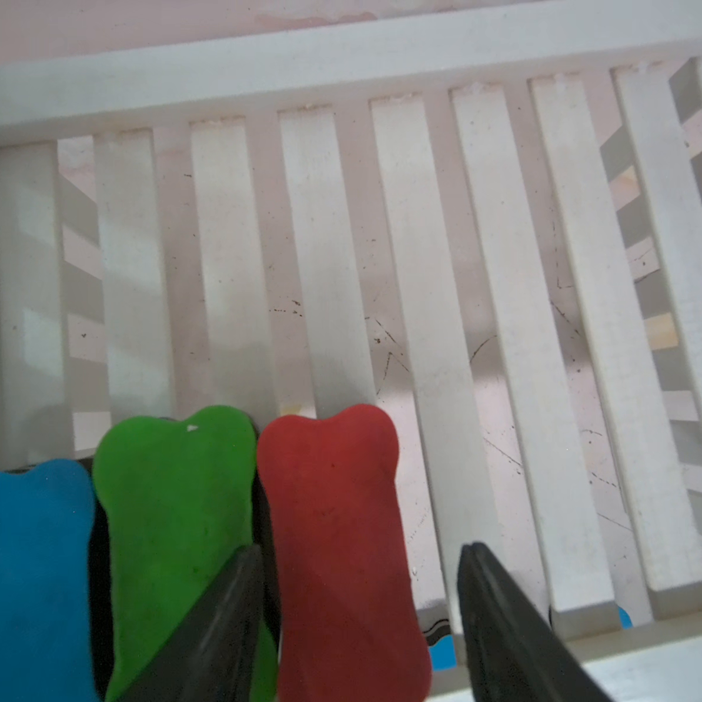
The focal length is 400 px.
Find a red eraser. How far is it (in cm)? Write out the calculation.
Pixel: (354, 648)
Edge pixels: (277, 564), (405, 553)
Span in pixels = √((405 - 277)² + (564 - 553)²) = 128 px
Physical span ≈ 3.2 cm
Depth = focal length · physical span / span in pixels = 400 · 3.2 / 128 = 10.0 cm
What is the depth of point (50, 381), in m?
0.12
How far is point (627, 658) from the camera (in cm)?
10.6
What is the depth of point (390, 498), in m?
0.10
